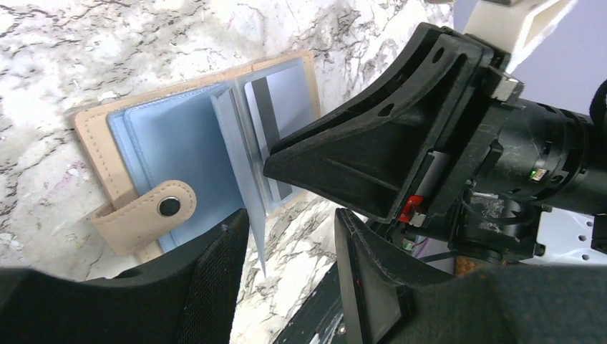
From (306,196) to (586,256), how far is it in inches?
11.23

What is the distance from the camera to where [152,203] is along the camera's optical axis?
132mm

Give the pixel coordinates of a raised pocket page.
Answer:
(236,172)

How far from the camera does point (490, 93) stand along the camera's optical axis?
128 millimetres

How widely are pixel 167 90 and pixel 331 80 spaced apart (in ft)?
0.48

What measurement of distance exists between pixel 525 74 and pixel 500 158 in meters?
0.46

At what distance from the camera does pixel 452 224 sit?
1.187ft

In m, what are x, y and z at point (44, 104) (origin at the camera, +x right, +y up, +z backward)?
(-0.103, 0.028, -0.120)

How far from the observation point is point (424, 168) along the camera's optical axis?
0.523 feet

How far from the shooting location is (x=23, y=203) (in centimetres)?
12.0

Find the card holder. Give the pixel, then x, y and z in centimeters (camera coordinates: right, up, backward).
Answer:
[136, 136], at (-8.0, 1.9, -14.6)

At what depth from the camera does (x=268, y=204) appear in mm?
219

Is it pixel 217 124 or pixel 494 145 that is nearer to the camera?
pixel 494 145

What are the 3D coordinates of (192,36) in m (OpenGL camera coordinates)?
(-0.060, 0.074, -0.163)

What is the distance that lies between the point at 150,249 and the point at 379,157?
0.13 meters

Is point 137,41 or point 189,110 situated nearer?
point 137,41

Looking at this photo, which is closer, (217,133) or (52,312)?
(52,312)

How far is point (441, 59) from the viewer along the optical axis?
13.5 cm

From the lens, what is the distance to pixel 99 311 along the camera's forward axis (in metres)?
0.04
